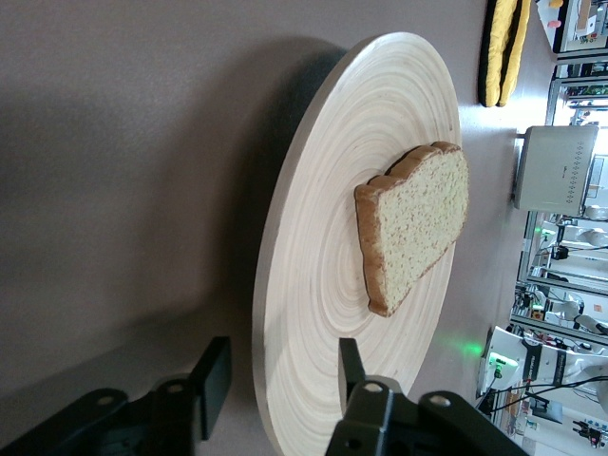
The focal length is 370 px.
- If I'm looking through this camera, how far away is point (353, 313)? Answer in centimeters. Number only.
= 29.5
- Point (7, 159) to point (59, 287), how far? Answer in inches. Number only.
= 1.8
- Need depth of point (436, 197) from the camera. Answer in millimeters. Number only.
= 319
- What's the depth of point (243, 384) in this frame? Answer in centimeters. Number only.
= 22.2
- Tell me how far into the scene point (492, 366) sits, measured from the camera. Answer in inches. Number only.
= 45.7
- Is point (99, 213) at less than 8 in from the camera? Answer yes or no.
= yes
